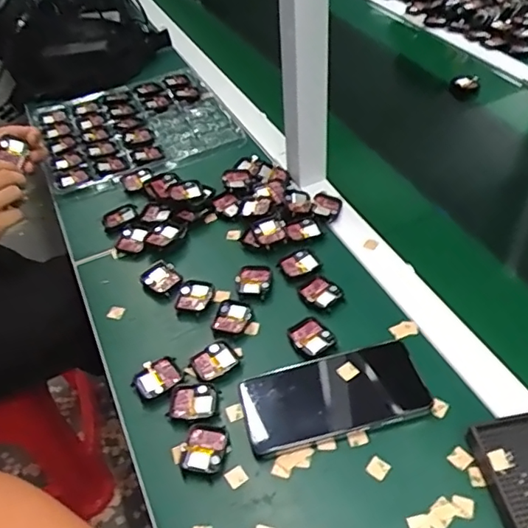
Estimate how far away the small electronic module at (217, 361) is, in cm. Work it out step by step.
Edge pixels: (196, 376), (233, 349)
True size across the view: about 4.5 cm
Apparent size = sqrt((233 - 196)^2 + (376 - 349)^2) = 46 px
Focal length: about 550 px
Distance = focal length * true size / apparent size = 550 * 4.5 / 46 = 53.8 cm
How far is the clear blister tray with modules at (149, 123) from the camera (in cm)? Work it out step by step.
Edge pixels: (47, 166), (231, 116)
True size across the view: about 30.3 cm
Apparent size = sqrt((231 - 47)^2 + (166 - 116)^2) = 191 px
Distance = focal length * true size / apparent size = 550 * 30.3 / 191 = 87.3 cm
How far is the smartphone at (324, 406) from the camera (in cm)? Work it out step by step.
Edge pixels: (245, 422), (421, 378)
True size across the view: about 16.4 cm
Apparent size = sqrt((421 - 245)^2 + (422 - 378)^2) = 181 px
Distance = focal length * true size / apparent size = 550 * 16.4 / 181 = 49.8 cm
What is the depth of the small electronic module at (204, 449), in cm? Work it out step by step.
Edge pixels: (204, 424), (204, 474)
True size across the view: about 4.3 cm
Apparent size = 474 - 424 = 50 px
Distance = focal length * true size / apparent size = 550 * 4.3 / 50 = 47.3 cm
